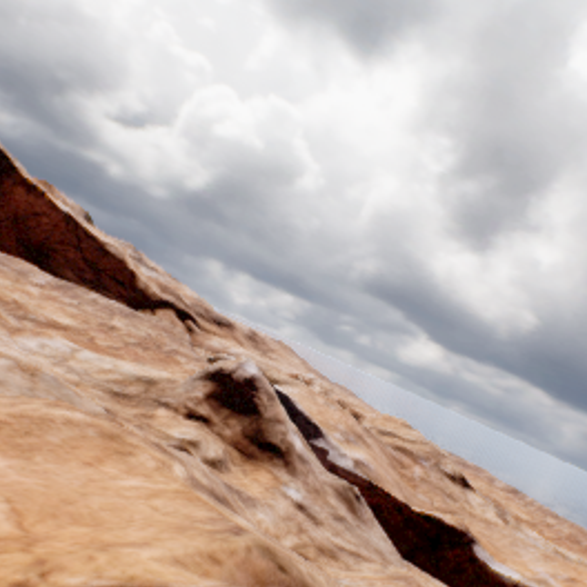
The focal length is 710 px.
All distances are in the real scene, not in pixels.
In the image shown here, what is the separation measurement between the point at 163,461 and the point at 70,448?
1817mm

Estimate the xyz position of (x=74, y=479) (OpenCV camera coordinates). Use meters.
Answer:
(-3.11, 2.70, 9.90)

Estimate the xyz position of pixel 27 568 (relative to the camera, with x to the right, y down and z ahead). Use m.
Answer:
(-2.72, 2.85, 7.03)

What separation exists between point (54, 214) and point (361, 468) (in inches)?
1173

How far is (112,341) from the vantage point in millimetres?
31547

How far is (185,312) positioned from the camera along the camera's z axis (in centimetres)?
5774

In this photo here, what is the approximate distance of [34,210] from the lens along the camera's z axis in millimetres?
49916

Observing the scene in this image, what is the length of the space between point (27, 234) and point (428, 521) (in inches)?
1332

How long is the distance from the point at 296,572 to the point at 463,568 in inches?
938

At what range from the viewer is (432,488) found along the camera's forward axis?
4109 cm

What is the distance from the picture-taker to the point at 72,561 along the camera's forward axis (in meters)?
7.33

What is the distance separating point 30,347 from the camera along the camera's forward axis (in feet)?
85.9

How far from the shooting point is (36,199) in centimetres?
5010

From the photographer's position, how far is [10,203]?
49565 millimetres

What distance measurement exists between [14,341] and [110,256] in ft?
92.2

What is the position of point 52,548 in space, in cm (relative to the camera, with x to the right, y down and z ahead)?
(-268, 286, 763)

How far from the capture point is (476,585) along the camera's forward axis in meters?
29.7
